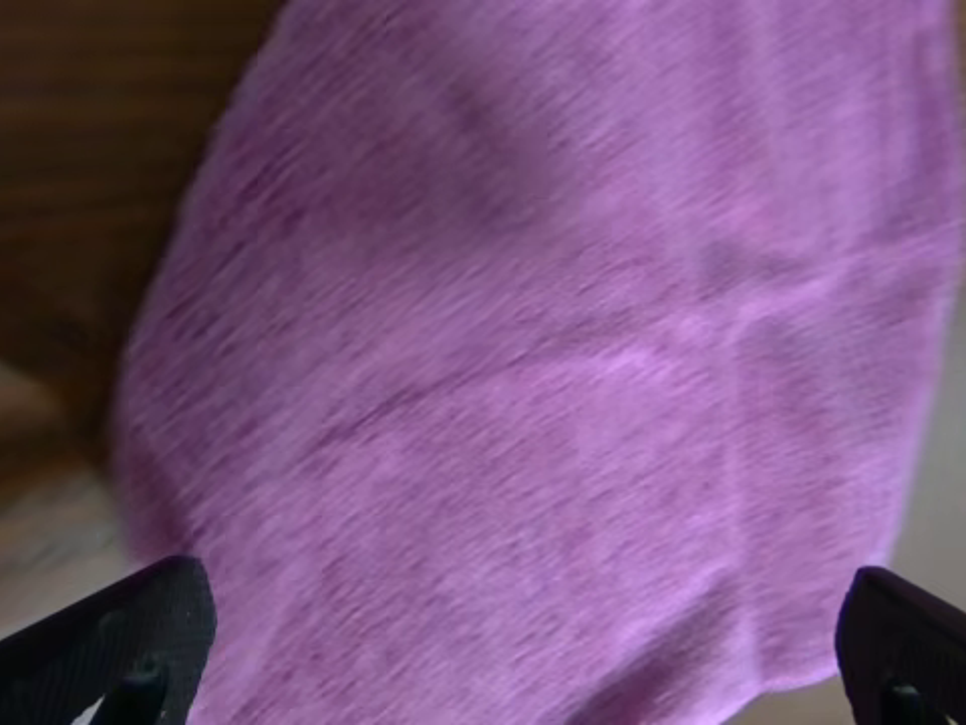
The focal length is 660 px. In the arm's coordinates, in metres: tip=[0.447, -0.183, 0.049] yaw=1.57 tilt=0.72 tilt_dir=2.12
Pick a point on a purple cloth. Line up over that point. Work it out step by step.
Purple cloth: at (530, 375)
Going straight down, the gripper lands at: (361, 499)
Gap right in the image ~ 0.043 m
Gap up in the image ~ 0.024 m
Image right, in the arm's axes = (cos(yaw), sin(yaw)) = (cos(1.57), sin(1.57)) = (0.001, 1.000)
Image up, in the arm's axes = (-sin(yaw), cos(yaw)) = (-1.000, 0.001)
Move = gap right * image right + gap up * image up = 0.043 * (0.001, 1.000) + 0.024 * (-1.000, 0.001) = (-0.024, 0.043) m
Goal = tip + move = (0.447, -0.183) + (-0.024, 0.043) = (0.423, -0.140) m
Length of the move = sqrt((-0.024)**2 + 0.043**2) = 0.049 m
Lined up before the move (within 0.02 m)? 0.049 >= 0.02, so no
